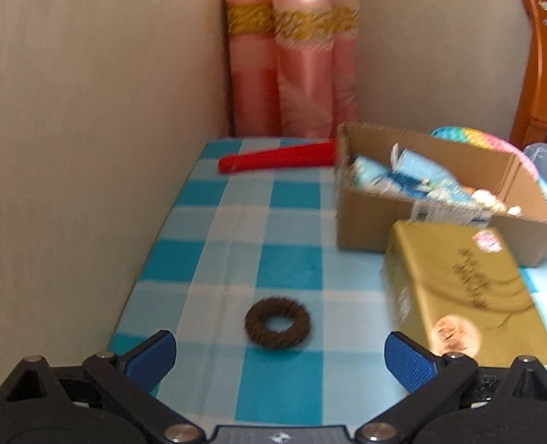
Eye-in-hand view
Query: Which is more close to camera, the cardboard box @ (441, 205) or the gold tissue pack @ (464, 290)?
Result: Comparing the cardboard box @ (441, 205) with the gold tissue pack @ (464, 290), the nearer to the camera is the gold tissue pack.
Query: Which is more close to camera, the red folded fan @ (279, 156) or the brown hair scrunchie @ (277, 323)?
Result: Comparing the red folded fan @ (279, 156) with the brown hair scrunchie @ (277, 323), the nearer to the camera is the brown hair scrunchie.
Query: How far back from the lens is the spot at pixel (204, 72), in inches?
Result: Looking through the camera, the spot at pixel (204, 72) is about 18.0 inches away.
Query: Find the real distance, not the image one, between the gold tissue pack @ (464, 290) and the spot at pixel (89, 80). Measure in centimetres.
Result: Going straight from the gold tissue pack @ (464, 290) to the spot at pixel (89, 80) covers 28.4 centimetres.
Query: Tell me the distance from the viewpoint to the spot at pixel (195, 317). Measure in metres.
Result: The spot at pixel (195, 317) has a depth from the camera of 0.249 metres.
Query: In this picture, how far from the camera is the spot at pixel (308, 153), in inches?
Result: Along the camera's viewing axis, the spot at pixel (308, 153) is 16.9 inches out.
